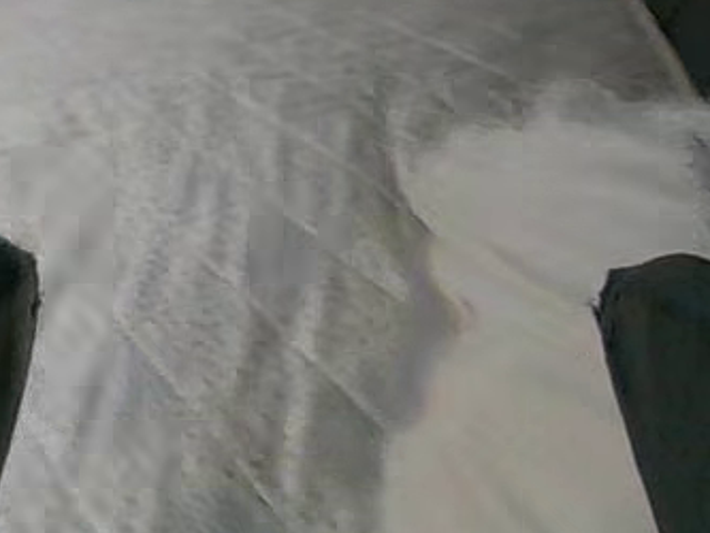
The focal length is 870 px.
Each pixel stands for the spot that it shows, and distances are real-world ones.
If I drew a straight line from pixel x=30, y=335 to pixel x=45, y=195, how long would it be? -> 27.6 in
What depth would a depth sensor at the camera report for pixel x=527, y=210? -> 21.4 in
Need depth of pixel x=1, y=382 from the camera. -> 3.5 in
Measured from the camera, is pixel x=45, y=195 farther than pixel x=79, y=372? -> yep
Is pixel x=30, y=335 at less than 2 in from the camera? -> nope
